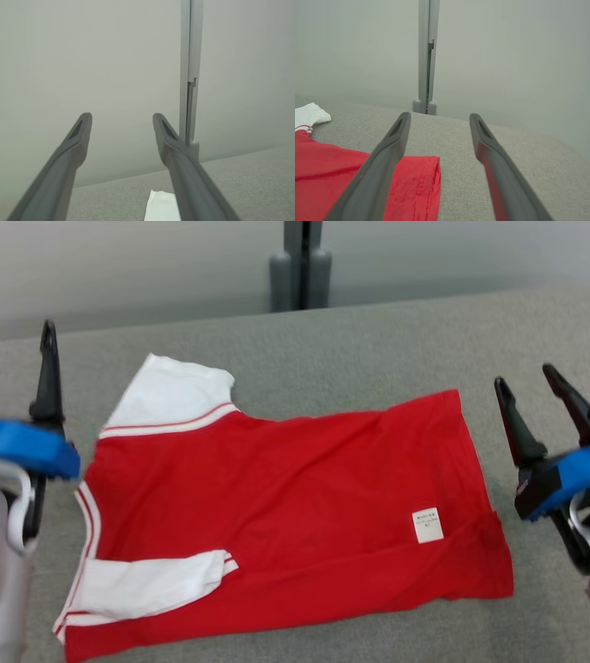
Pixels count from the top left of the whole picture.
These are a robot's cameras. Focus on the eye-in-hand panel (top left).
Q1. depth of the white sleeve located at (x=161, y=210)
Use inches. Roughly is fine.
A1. 11 inches

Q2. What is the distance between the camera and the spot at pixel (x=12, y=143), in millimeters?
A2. 539 millimeters

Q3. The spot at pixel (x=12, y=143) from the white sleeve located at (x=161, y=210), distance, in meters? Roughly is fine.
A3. 0.59 meters

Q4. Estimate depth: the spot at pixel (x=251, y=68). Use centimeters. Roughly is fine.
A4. 63 centimeters

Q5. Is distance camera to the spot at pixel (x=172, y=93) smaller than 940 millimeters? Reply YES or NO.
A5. YES

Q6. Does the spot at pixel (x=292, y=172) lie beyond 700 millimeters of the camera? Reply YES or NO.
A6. NO

